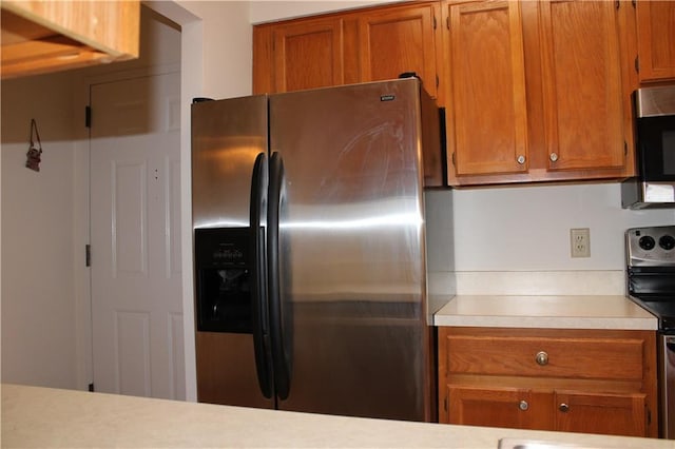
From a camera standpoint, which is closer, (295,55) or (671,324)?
(671,324)

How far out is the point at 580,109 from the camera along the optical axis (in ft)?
6.63

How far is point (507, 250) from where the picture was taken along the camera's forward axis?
2.37 metres

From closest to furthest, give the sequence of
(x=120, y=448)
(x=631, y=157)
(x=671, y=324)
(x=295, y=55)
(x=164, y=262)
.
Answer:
(x=120, y=448)
(x=671, y=324)
(x=631, y=157)
(x=295, y=55)
(x=164, y=262)

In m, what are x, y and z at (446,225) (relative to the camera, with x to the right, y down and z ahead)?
(0.47, 0.00, 2.18)

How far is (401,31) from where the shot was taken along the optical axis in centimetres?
223

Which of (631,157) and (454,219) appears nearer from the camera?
(631,157)

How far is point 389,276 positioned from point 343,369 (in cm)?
35

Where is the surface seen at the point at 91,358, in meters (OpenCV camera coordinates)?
(-1.43, 0.78, 2.94)

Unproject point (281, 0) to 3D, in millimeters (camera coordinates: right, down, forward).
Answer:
(-264, -1048, 2365)

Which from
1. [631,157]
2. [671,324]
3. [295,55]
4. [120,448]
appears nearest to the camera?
[120,448]

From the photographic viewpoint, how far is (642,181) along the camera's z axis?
189cm

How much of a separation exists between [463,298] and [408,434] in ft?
5.12

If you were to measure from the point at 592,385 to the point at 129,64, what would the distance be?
2.75 metres

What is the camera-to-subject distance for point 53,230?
9.23 feet

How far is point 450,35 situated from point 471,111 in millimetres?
343

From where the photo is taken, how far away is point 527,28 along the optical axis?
82.0 inches

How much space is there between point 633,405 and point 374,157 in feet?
3.81

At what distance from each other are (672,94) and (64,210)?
119 inches

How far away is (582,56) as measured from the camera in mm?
2029

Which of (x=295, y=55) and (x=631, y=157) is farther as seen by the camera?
(x=295, y=55)

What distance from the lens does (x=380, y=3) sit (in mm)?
2250

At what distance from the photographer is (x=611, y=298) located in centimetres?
213
